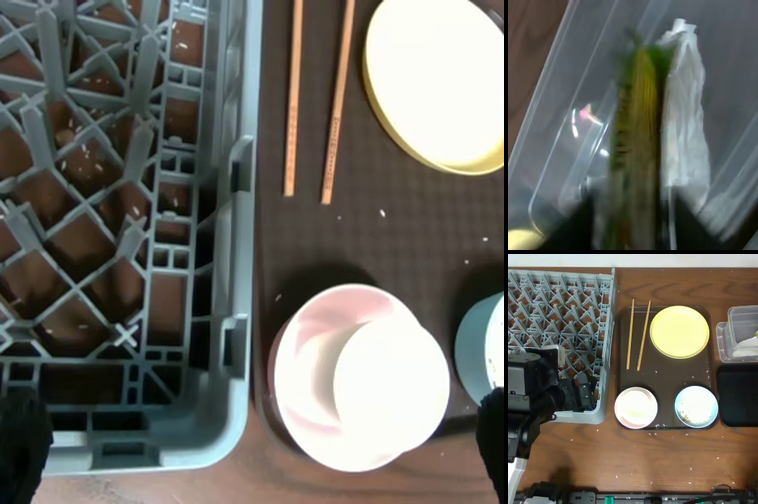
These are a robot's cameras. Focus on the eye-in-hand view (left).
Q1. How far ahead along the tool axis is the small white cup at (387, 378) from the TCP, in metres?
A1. 0.129 m

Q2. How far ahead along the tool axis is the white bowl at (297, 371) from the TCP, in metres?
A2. 0.148 m

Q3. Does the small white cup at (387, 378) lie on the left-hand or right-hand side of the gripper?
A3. right

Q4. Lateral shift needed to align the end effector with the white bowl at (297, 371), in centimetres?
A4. right by 2.5 cm

